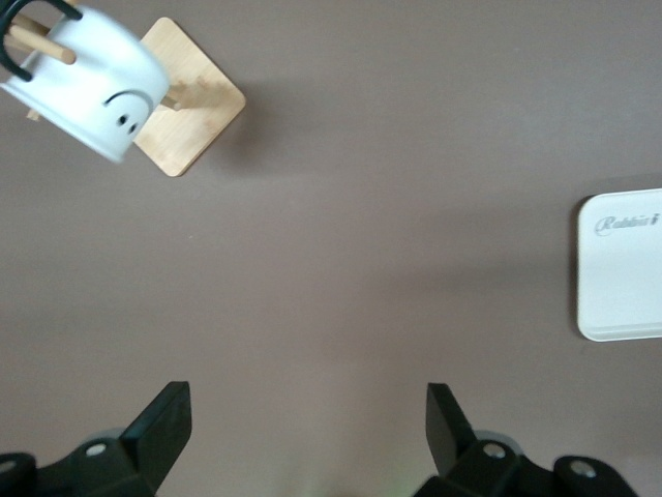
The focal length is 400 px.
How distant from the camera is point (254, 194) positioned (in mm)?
593

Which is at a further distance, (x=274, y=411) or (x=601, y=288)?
(x=274, y=411)

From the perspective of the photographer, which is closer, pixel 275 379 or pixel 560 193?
pixel 560 193

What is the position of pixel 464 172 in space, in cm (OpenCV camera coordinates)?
(18.7, -11.5, 57.3)

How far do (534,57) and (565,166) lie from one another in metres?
0.155

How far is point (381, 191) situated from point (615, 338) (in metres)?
0.417

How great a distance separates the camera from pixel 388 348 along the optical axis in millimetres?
625

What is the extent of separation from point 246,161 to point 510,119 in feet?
1.243

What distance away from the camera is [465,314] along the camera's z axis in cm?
61.0

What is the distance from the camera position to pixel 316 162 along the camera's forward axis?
0.581 metres

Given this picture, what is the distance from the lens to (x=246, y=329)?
2.071 feet

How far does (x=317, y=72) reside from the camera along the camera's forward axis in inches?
22.01

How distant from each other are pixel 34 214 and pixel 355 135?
0.508 m

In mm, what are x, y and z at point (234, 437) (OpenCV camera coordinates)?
(-167, 308, 666)

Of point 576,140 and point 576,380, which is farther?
point 576,380

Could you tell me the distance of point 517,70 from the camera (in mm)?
546

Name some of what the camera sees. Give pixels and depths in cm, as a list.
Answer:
- cup [88,87]: 29.2 cm
- tray [626,269]: 58.1 cm

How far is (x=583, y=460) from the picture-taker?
9.7cm
